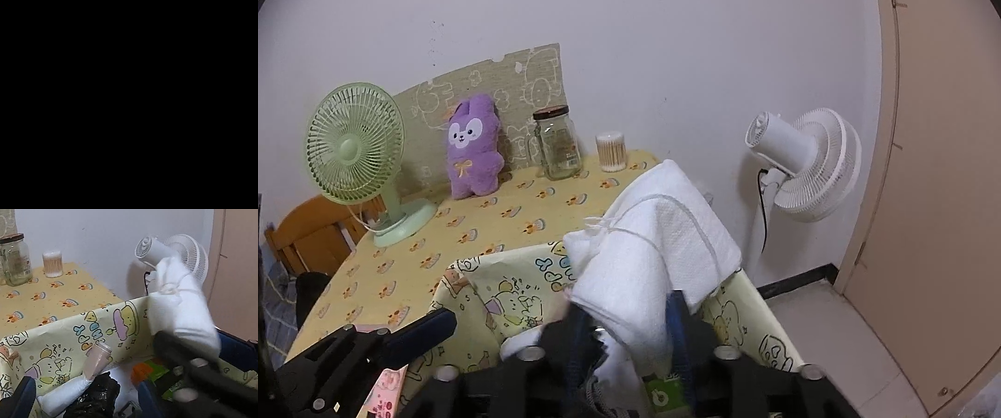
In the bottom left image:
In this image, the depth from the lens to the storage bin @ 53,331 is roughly 15.3 centimetres.
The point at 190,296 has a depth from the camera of 12.4 centimetres.
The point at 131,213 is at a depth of 69.3 centimetres.
